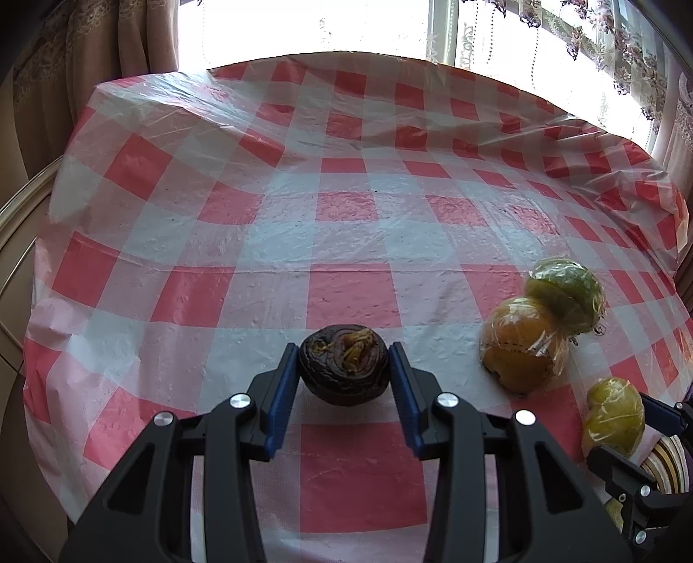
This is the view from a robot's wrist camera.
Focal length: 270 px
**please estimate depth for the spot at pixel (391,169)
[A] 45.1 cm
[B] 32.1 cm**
B

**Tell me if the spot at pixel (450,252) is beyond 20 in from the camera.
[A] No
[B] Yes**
A

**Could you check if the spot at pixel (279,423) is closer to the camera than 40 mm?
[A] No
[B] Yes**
A

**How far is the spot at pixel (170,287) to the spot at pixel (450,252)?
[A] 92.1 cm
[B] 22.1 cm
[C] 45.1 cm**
B

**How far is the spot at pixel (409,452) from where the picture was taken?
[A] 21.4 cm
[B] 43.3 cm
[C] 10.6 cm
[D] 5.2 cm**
C

